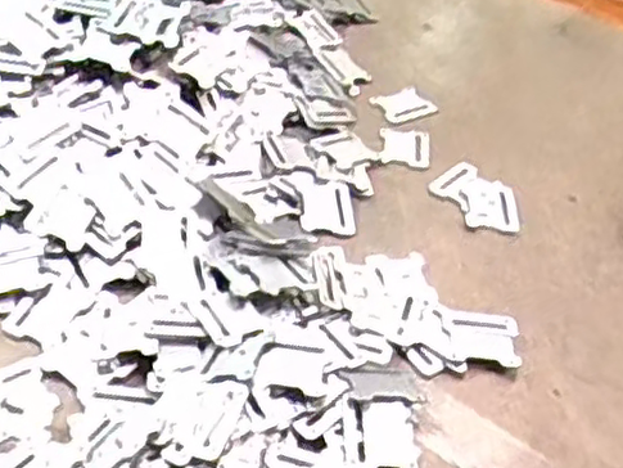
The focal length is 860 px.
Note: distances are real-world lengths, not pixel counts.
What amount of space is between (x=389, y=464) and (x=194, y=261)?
19.5 cm

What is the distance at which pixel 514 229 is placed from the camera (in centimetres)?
67.5

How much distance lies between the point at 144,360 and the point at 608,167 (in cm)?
42.8

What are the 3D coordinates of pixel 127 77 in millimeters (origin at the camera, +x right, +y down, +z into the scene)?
(-147, -125, 692)

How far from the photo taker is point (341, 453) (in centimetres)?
51.2

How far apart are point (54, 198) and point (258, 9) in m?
0.32

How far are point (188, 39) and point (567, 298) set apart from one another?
1.254 feet

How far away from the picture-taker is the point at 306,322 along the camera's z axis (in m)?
0.58

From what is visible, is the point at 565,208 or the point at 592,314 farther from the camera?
the point at 565,208

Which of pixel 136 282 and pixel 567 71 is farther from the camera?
pixel 567 71

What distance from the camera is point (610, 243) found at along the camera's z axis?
2.221 ft

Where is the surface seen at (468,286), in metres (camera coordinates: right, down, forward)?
(0.114, 0.038, 0.631)

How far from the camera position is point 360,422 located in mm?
524

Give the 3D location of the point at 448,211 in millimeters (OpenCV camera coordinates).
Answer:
(109, -18, 687)

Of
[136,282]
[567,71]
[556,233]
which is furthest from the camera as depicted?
[567,71]

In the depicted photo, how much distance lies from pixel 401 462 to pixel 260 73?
1.211 ft

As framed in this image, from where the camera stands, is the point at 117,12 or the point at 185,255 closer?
the point at 185,255

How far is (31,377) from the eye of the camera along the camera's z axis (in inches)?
21.28

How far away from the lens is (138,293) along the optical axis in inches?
22.94

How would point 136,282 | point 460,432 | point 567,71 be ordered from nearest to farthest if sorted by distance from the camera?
point 460,432
point 136,282
point 567,71

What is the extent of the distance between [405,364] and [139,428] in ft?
0.59

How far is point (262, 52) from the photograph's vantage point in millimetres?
796

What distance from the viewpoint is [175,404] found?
0.50 metres
